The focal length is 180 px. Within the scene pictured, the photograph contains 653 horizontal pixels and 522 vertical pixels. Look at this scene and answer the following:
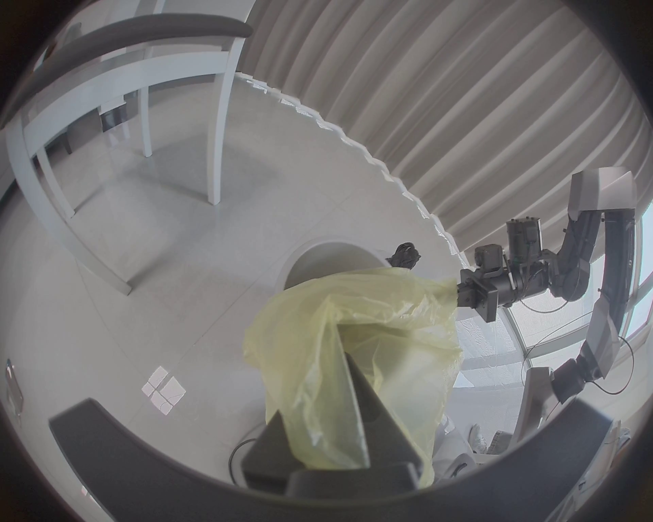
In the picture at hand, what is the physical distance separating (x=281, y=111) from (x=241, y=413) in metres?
1.487

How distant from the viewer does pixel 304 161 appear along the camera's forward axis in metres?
0.755

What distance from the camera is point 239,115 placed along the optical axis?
726mm

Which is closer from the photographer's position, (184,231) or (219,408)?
(219,408)

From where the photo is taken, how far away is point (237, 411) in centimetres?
26.7

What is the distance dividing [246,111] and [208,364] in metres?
1.198

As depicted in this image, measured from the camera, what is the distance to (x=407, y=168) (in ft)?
3.554

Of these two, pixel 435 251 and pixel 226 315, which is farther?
pixel 435 251

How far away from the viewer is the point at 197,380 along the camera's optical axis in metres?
0.260

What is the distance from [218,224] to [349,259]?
374 millimetres

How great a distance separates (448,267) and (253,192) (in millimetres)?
1125

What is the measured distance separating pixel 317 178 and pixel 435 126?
825 mm

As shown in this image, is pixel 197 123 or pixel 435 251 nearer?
pixel 197 123

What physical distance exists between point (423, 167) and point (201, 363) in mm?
1426

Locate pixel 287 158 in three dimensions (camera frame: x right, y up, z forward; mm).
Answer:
(-183, 455, 711)

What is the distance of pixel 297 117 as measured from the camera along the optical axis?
1000mm

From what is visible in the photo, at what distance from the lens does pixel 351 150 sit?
1086 mm

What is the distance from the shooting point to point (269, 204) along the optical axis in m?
0.552

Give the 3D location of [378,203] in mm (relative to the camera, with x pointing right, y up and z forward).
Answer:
(265, 303, 890)

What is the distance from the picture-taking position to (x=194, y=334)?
0.986 feet

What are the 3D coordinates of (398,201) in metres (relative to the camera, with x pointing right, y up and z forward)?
(0.441, 0.373, 1.033)

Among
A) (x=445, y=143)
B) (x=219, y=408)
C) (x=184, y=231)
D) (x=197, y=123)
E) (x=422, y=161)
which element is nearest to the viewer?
(x=219, y=408)

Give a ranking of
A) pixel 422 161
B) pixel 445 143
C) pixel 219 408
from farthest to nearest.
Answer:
1. pixel 422 161
2. pixel 445 143
3. pixel 219 408
